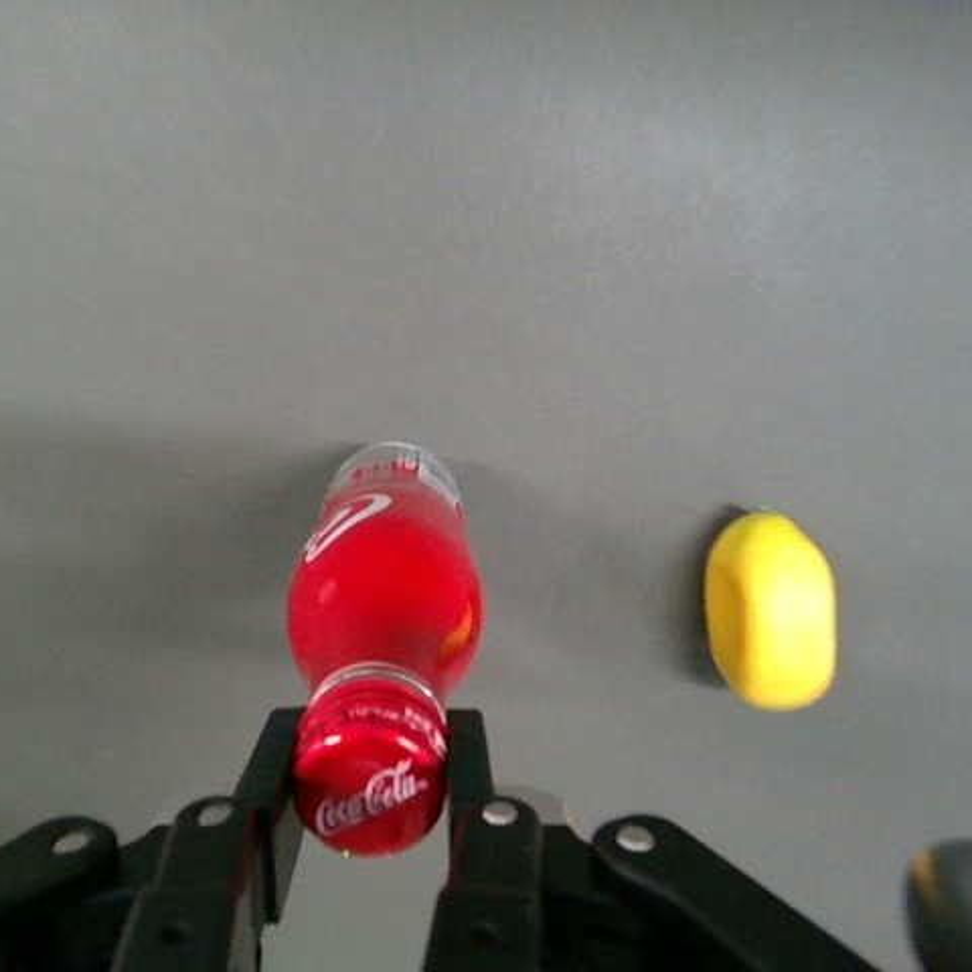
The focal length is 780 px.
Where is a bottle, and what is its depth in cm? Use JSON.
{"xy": [385, 592], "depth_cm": 17.5}
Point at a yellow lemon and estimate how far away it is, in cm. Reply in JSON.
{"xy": [772, 592], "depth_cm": 31.2}
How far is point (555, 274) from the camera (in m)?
0.327
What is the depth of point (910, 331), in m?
0.332
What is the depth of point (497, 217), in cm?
32.2
